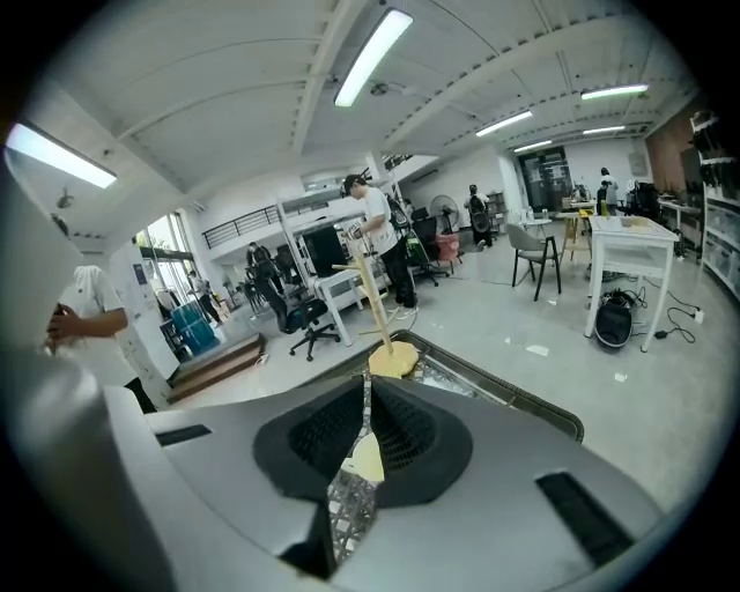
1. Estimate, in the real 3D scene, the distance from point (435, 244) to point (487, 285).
Close to 97.9 centimeters.
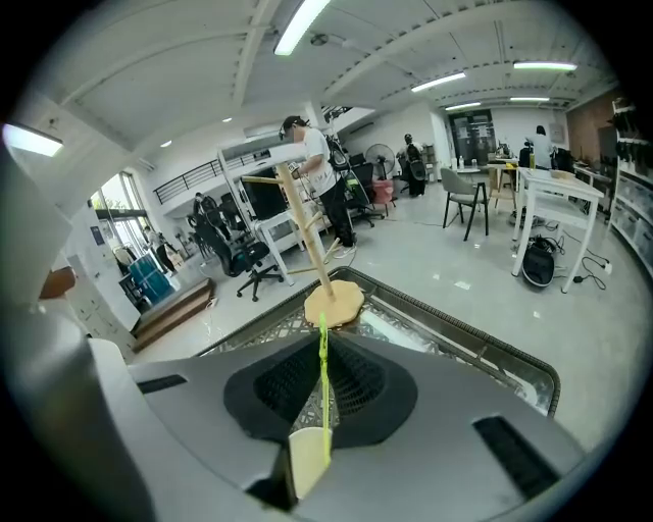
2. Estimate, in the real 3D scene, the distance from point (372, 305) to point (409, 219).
Close to 239.2 centimeters.
